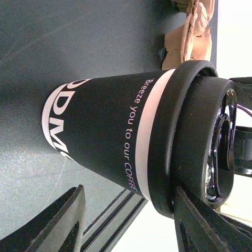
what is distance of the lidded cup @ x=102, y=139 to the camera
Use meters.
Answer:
0.113 meters.
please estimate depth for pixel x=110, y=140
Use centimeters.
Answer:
10.9 centimeters.
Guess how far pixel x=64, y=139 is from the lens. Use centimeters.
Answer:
13.7 centimeters.
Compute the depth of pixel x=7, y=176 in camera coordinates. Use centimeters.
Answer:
13.9 centimeters.
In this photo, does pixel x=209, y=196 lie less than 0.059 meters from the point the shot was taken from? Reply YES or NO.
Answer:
NO.
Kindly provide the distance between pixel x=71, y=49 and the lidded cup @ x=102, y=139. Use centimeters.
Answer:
9.8 centimeters.
